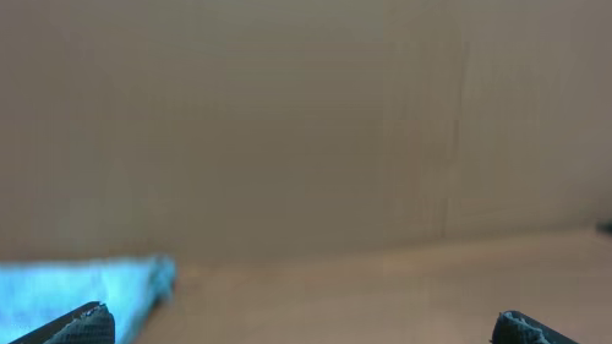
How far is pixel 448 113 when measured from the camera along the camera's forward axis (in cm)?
64.4

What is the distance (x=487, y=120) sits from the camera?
662mm

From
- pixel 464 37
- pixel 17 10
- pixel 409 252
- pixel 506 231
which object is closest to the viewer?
pixel 17 10

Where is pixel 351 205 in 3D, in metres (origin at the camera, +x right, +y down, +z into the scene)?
(0.077, 0.056, 0.664)

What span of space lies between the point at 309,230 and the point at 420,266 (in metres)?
0.19

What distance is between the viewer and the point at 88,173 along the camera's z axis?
571 mm

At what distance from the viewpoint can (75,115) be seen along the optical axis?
1.780 ft

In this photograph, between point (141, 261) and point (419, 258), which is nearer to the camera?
point (141, 261)

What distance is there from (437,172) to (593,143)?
307mm

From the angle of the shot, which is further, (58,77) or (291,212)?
(291,212)

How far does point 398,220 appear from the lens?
2.270 ft

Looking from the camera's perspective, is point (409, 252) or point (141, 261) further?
point (409, 252)

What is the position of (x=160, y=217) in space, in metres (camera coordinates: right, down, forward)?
(-0.224, 0.070, 0.612)

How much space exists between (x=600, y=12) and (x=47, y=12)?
0.81 meters

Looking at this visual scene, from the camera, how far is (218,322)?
50.3 cm

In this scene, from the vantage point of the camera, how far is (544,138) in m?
0.69

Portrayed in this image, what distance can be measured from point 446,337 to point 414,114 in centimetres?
33.3

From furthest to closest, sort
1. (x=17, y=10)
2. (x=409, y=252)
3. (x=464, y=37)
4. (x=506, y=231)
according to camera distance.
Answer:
(x=506, y=231)
(x=409, y=252)
(x=464, y=37)
(x=17, y=10)

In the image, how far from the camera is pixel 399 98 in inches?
24.39

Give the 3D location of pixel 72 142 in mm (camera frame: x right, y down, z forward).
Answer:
(-326, -41, 554)

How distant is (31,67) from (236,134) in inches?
10.87

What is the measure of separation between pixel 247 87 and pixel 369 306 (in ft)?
1.14

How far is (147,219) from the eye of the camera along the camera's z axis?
610 mm
